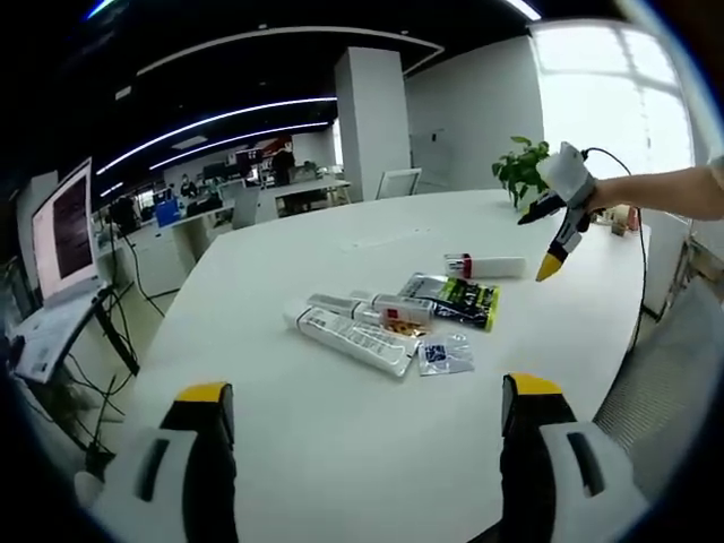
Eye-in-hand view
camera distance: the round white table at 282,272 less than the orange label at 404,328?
no
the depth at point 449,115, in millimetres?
Roughly 2671 millimetres.
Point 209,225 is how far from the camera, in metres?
About 2.331 metres.
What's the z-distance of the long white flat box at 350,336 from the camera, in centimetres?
Around 28.0 centimetres.
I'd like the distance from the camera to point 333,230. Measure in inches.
The camera is 30.3 inches from point 333,230.
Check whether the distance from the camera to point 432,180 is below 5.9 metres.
yes
